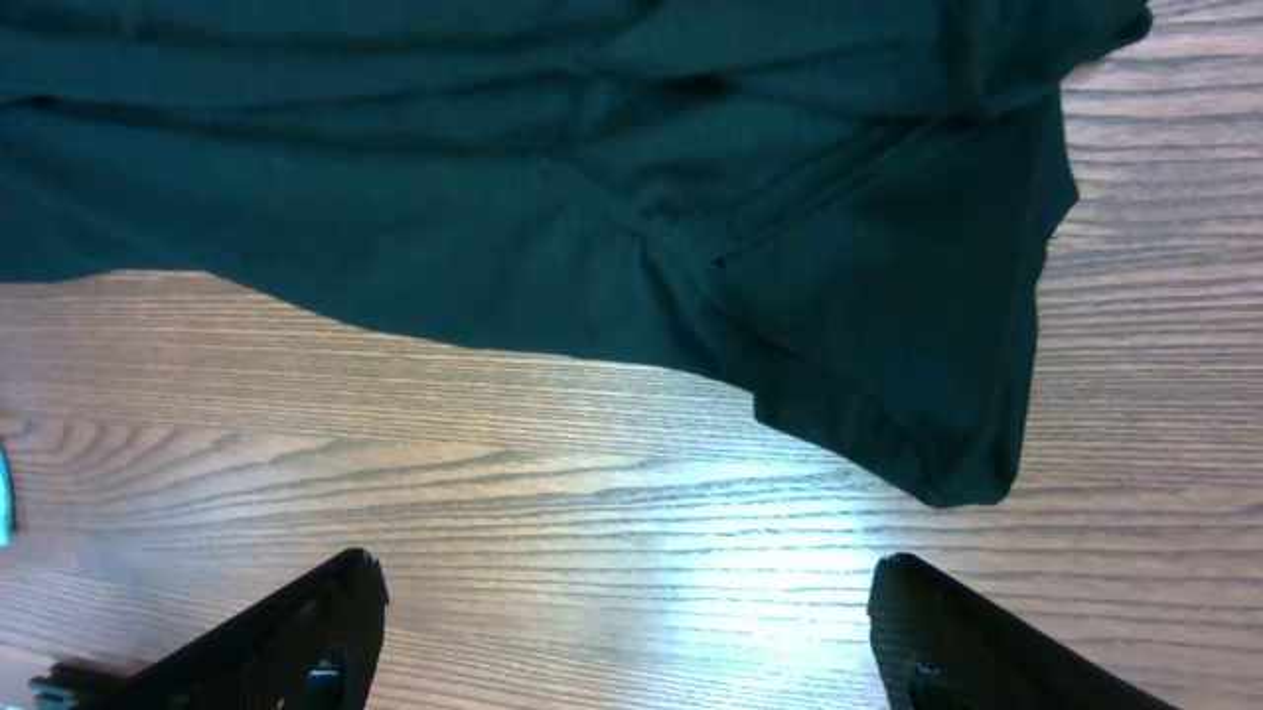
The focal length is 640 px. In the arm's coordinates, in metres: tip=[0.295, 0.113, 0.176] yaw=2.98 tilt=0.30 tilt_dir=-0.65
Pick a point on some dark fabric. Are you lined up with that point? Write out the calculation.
Dark fabric: pixel (735, 190)
Going straight down, the gripper lands at: (746, 318)
Gap right in the picture ≈ -0.007 m
Gap up in the picture ≈ 0.050 m
Picture right, in the arm's axes = (cos(yaw), sin(yaw)) = (cos(2.98), sin(2.98)) = (-0.987, 0.161)
Picture up, in the arm's axes = (-sin(yaw), cos(yaw)) = (-0.161, -0.987)
Move = gap right × picture right + gap up × picture up = -0.007 × (-0.987, 0.161) + 0.050 × (-0.161, -0.987) = (-0.001, -0.050) m
New position = tip + move = (0.295, 0.113) + (-0.001, -0.050) = (0.294, 0.063) m
Length of the move = √((-0.001)² + (-0.050)²) = 0.050 m
Lined up (within 0.02 m)? 0.050 ≥ 0.02, so no
